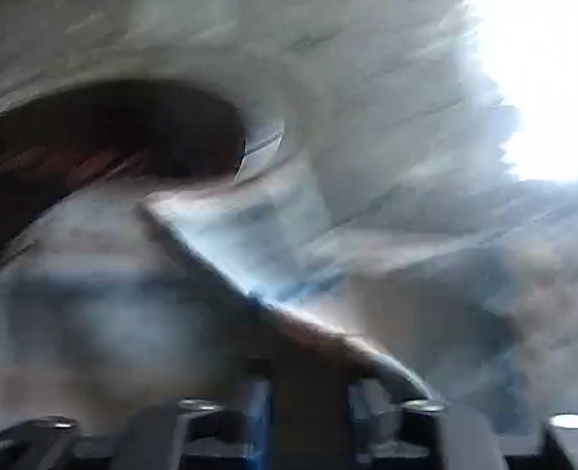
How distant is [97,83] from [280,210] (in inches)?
8.77

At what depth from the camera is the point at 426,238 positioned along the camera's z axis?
0.26 m

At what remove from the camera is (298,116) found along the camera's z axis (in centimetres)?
36.1

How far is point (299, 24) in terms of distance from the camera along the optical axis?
1.540 ft

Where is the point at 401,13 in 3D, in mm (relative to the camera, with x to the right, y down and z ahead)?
(81, -159, 457)

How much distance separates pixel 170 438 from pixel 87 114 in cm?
35.8

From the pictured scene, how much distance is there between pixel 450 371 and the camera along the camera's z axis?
195 mm

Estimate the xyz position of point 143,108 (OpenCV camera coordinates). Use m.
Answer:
(-0.091, -0.078, 0.402)

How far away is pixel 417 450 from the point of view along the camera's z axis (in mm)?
98

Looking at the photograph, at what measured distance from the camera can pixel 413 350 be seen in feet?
0.65

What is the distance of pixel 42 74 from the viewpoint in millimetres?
480

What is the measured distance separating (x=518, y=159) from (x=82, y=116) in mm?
268

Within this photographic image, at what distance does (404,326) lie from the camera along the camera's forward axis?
207 mm

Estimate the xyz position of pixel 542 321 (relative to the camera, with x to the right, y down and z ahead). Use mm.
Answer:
(88, 30, 219)

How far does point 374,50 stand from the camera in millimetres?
413

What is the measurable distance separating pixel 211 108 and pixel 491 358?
0.24 meters

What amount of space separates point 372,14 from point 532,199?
0.807 feet
